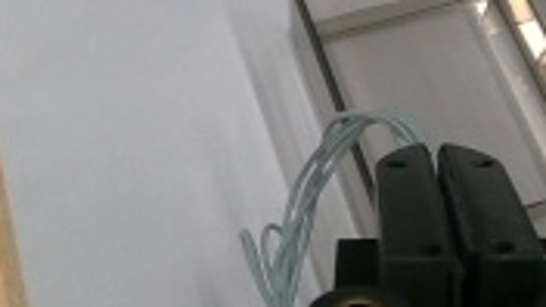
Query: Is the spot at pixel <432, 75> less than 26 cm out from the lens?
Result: Yes
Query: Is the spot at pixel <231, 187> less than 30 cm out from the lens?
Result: Yes
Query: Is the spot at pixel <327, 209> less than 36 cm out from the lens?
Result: Yes
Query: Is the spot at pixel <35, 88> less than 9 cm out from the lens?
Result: No
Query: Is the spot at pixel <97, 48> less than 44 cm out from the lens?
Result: Yes
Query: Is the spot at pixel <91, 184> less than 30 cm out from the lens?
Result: Yes
